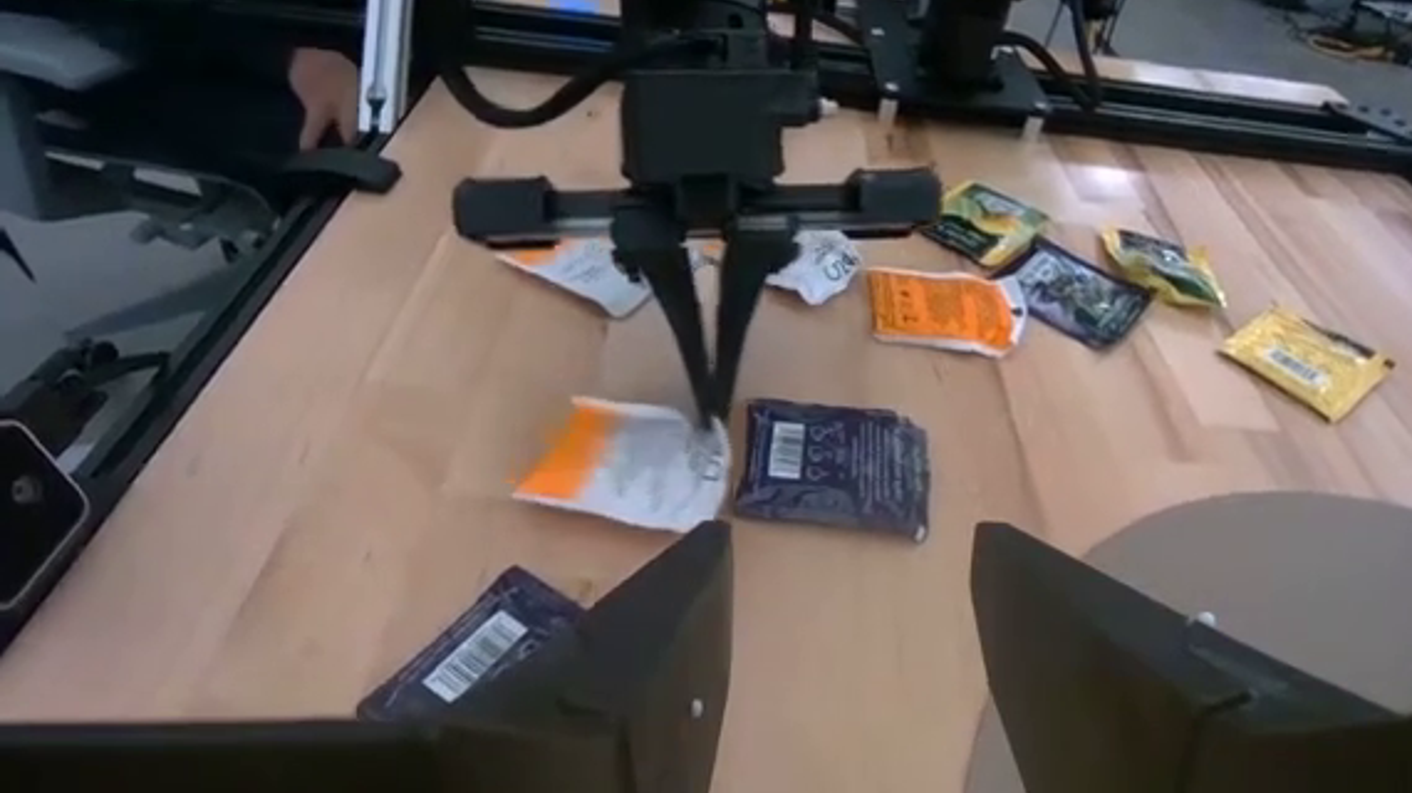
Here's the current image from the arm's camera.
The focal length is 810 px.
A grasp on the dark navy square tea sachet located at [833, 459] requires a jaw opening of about 2.9 inches.
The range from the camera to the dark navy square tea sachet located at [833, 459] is 12.7 inches.
